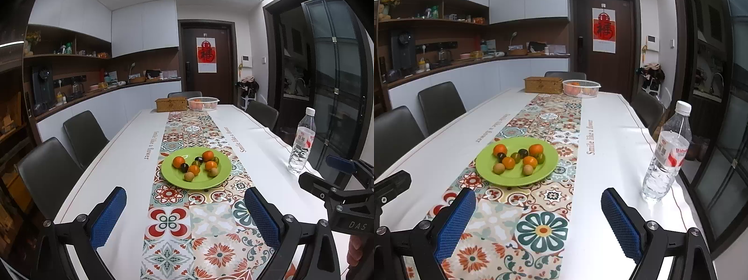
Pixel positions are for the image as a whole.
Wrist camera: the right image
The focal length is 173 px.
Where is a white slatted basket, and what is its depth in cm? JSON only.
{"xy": [581, 87], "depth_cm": 99.7}
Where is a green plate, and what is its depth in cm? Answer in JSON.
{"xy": [484, 168], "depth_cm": 41.8}
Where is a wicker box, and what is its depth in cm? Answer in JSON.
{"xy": [543, 85], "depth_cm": 112.3}
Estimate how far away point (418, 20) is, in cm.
93.4
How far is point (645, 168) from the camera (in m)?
0.416
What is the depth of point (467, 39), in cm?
189.6
